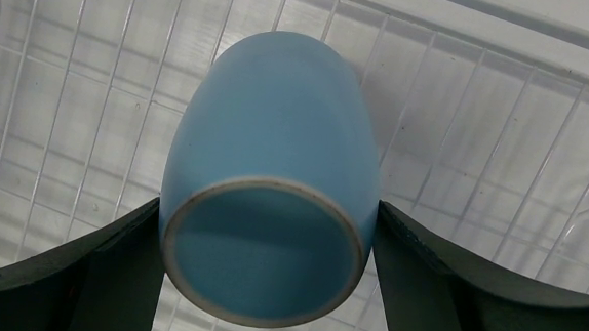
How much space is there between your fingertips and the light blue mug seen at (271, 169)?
About 0.05 m

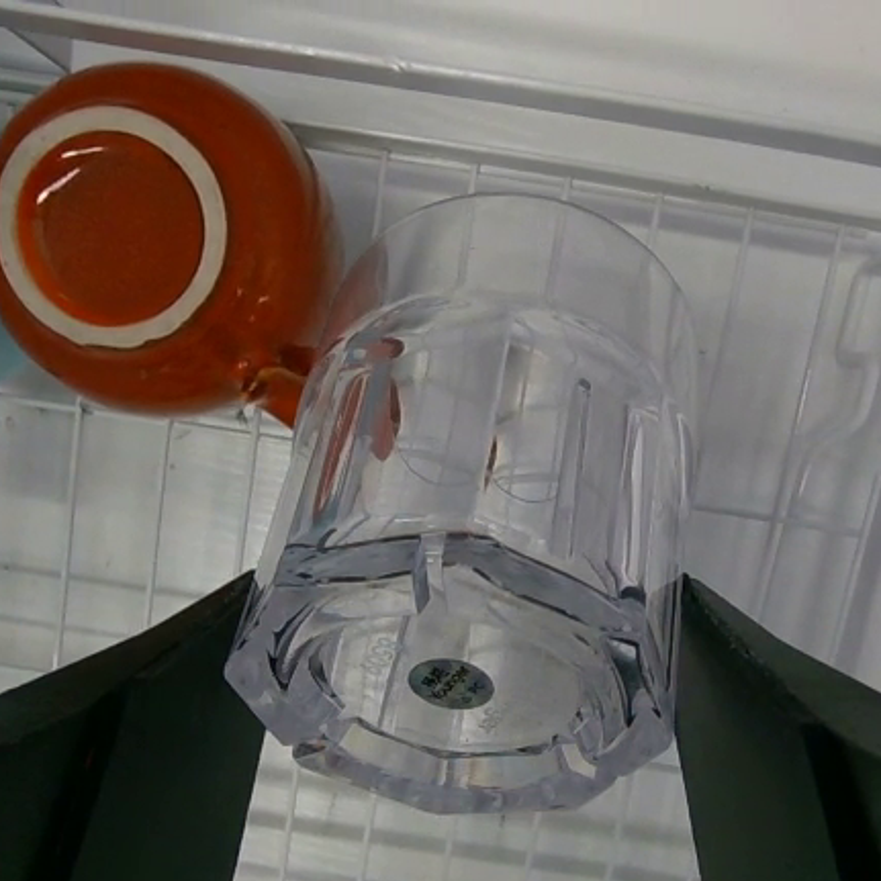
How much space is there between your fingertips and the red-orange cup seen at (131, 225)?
About 0.11 m

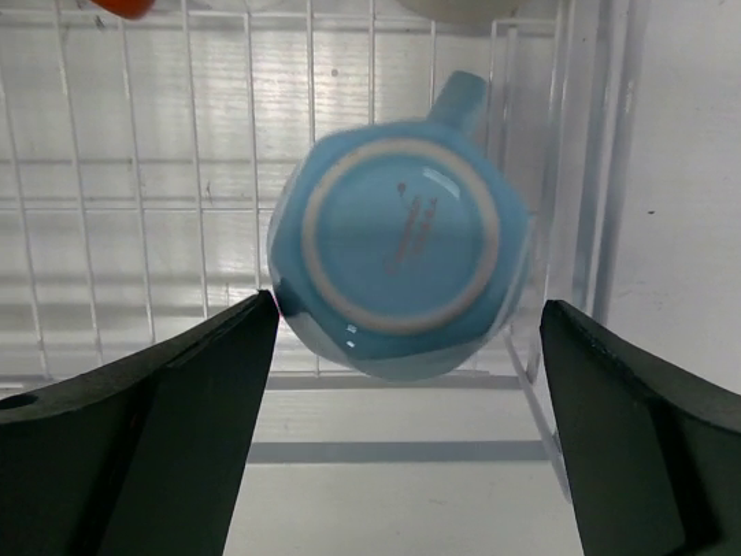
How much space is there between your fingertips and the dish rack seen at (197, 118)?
About 0.19 m

